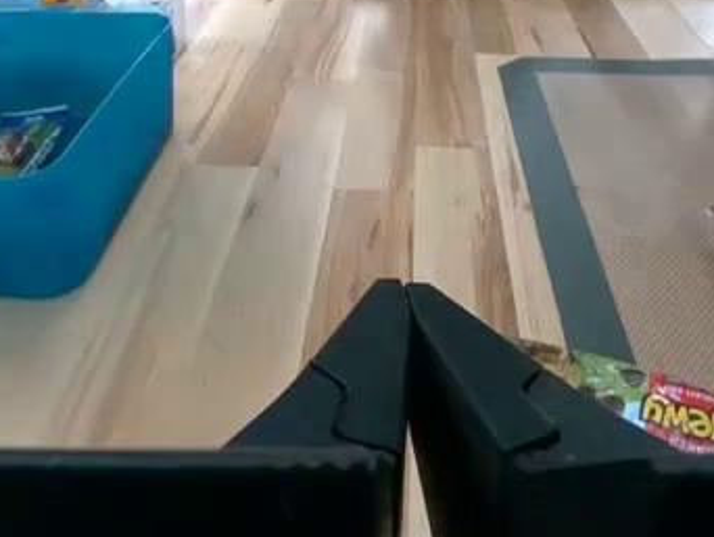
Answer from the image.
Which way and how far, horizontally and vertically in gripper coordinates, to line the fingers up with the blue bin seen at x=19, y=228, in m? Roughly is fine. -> Left 0.15 metres; down 0.05 metres.
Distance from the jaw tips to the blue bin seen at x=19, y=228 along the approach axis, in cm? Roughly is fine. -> 16 centimetres.
